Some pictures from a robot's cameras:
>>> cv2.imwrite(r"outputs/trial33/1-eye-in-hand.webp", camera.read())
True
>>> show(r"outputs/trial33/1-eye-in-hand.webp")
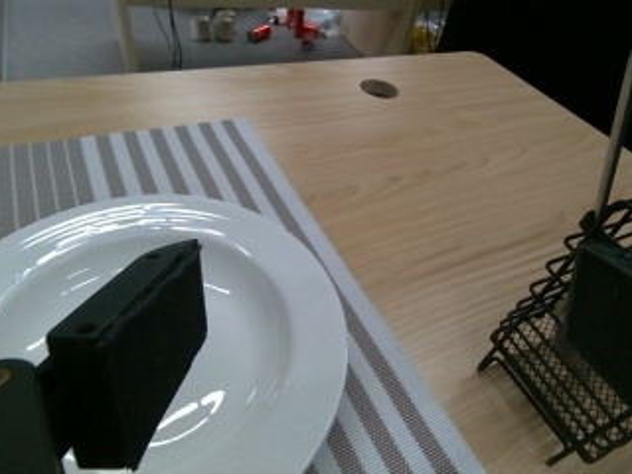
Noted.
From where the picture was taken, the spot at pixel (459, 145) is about 462mm away.
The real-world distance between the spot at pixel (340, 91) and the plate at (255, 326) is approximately 349mm.
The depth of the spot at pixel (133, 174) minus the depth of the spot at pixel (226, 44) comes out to -1779mm.
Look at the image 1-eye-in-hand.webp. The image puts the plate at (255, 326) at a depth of 260mm.
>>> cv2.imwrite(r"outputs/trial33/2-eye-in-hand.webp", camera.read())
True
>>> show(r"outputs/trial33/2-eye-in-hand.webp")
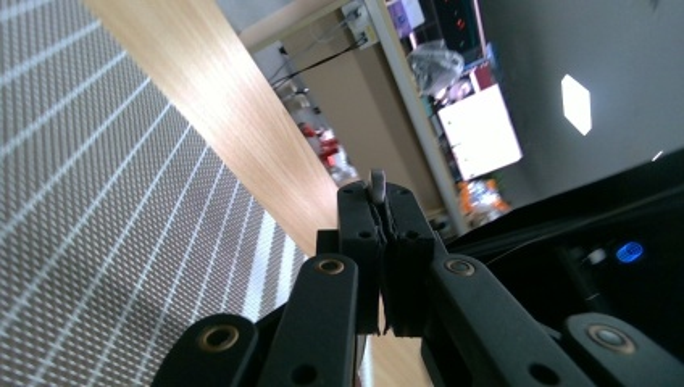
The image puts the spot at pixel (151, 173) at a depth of 136mm.
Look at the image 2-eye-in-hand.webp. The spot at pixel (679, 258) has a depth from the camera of 1222mm.
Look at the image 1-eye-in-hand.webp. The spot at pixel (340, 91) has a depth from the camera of 516mm.
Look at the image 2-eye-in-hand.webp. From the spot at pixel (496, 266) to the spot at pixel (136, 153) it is 1527mm.
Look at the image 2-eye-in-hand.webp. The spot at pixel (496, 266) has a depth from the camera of 1444mm.
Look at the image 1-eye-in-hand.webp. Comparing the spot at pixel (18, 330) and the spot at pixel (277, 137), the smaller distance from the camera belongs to the spot at pixel (18, 330).
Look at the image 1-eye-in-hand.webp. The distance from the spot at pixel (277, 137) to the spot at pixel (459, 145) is 198mm.
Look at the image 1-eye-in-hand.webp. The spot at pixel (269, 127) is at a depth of 440mm.
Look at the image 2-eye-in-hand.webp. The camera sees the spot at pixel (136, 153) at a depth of 132mm.
